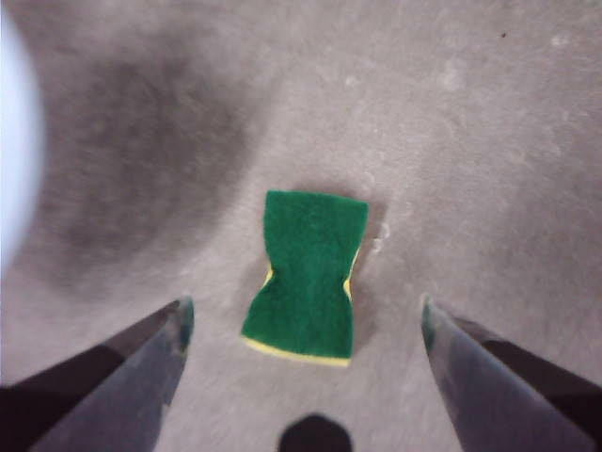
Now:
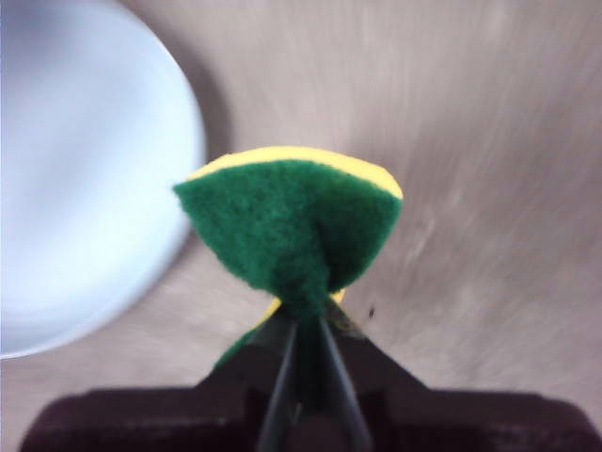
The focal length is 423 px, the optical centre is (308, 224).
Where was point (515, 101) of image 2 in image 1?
[457, 146]
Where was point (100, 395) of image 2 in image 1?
on the gripper
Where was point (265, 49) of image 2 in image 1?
[271, 99]
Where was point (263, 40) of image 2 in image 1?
[270, 93]
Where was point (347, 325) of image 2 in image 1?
on the gripper
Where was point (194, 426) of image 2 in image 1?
on the gripper
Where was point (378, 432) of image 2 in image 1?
on the gripper
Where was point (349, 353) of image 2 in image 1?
on the gripper
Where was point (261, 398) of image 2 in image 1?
on the gripper
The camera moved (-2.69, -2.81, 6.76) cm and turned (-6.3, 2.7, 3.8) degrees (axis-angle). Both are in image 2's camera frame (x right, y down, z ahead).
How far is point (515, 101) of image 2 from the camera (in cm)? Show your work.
Same point in image 1: (457, 146)
Lens distortion: small
Corrected for the turn = (457, 146) rotated by (6.3, -2.7, -3.8) degrees = (432, 89)
Disparity in x = 432 - 515 = -83 px
Pixels from centre = 432 - 308 = 124 px
Depth = (focal length * move right - pixels from centre * move ahead) / disparity = (423 * (-2.69) - 124 * 6.76) / (-83) = (-1137.87 - 838.24) / (-83) = -1976.11 / (-83) = 23.8 cm
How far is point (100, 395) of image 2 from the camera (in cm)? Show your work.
Same point in image 1: it moves with the camera, so can't triangulate
Depth by eye ≈ 5.7 cm
